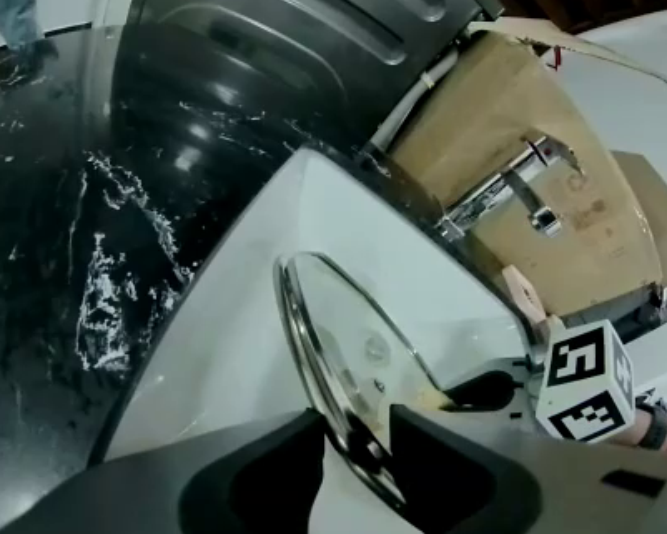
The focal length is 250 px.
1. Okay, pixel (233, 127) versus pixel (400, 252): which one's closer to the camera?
pixel (233, 127)
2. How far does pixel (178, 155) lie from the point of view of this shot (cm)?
12.7 centimeters
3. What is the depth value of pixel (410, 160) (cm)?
41.6 centimeters
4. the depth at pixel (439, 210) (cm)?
34.9 centimeters
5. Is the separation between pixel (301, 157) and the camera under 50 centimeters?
yes
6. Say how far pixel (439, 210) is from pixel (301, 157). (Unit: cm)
21.7 centimeters
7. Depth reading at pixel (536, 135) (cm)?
24.2 centimeters
